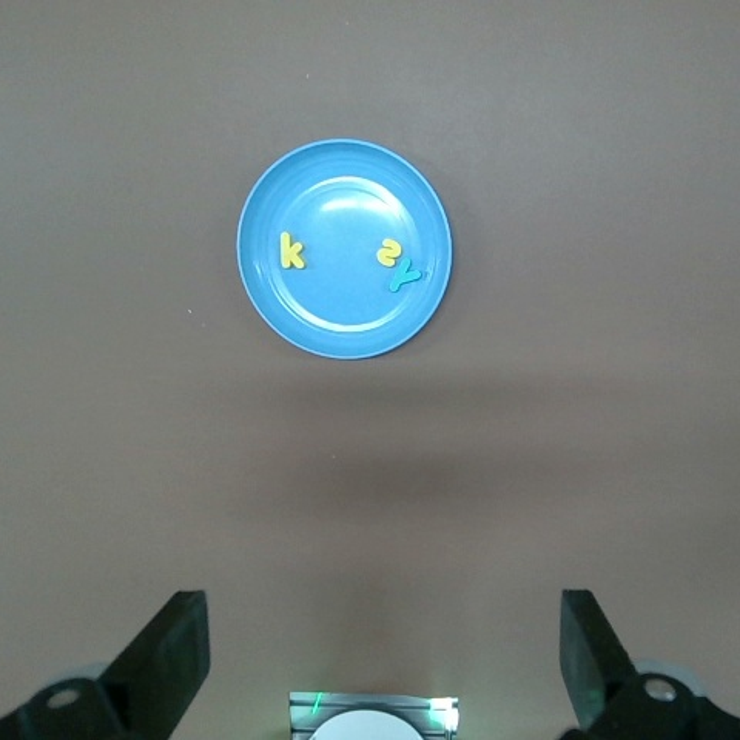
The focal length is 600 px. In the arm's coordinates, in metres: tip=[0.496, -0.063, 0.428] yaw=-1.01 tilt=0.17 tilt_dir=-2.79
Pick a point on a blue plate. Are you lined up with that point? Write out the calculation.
Blue plate: at (343, 230)
Going straight down, the gripper lands at: (429, 326)
Error right in the image ≈ -0.080 m
Error up in the image ≈ 0.093 m
Image right, in the arm's axes = (cos(yaw), sin(yaw)) = (cos(-1.01), sin(-1.01)) = (0.532, -0.847)
Image up, in the arm's axes = (-sin(yaw), cos(yaw)) = (0.847, 0.532)
Move = error right × image right + error up × image up = -0.080 × (0.532, -0.847) + 0.093 × (0.847, 0.532) = (0.036, 0.117) m
Target = tip + move = (0.496, -0.063) + (0.036, 0.117) = (0.532, 0.054) m
Distance to move = √(0.036² + 0.117²) = 0.122 m
Lined up (within 0.02 m)? 0.122 ≥ 0.02, so no
